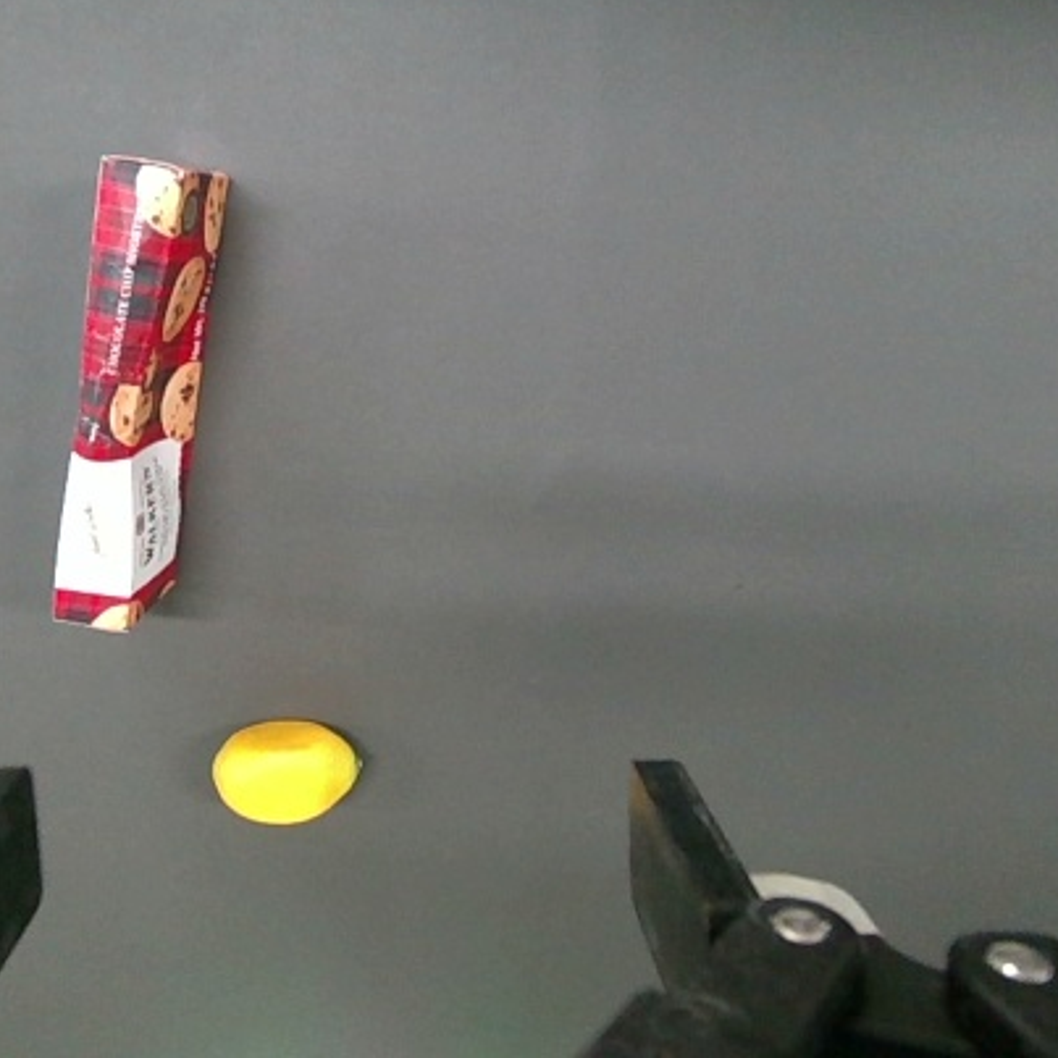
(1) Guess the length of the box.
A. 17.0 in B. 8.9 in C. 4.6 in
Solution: B.
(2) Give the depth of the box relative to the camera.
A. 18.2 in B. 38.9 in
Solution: A.
